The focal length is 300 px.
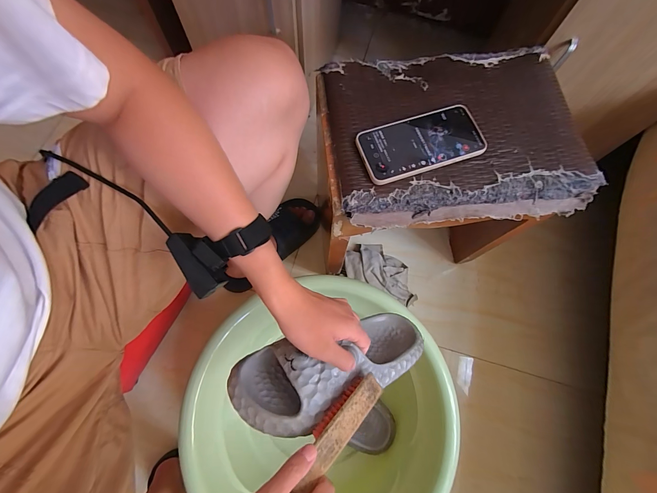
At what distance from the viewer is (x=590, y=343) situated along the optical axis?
0.741 metres

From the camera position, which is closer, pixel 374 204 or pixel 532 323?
pixel 374 204

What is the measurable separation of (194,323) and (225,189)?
58.0 cm

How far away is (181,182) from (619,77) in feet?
2.562

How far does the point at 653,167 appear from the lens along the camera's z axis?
23.60 inches

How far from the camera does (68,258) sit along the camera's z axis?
0.334m

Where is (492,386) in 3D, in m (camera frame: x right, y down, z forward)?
(0.387, 0.330, 0.714)

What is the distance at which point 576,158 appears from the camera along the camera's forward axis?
1.349 feet

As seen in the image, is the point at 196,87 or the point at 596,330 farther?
the point at 596,330

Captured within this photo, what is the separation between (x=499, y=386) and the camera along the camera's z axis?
715 millimetres

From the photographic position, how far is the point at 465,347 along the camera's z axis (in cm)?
73.7

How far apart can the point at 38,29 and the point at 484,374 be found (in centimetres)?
87.4

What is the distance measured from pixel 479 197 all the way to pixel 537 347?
0.565m

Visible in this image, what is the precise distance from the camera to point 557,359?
0.737m

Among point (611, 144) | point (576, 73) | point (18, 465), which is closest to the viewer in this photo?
point (18, 465)

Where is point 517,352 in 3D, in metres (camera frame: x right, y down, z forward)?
(0.468, 0.263, 0.746)

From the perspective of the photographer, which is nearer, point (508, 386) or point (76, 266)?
point (76, 266)

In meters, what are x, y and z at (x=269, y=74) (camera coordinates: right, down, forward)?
(-0.062, -0.180, 0.316)

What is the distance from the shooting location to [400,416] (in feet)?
2.190

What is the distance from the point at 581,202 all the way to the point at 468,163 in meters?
0.180

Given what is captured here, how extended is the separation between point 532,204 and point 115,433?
630 millimetres

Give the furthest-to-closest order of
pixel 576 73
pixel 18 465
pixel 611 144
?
pixel 611 144 → pixel 576 73 → pixel 18 465

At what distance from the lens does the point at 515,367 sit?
734 millimetres
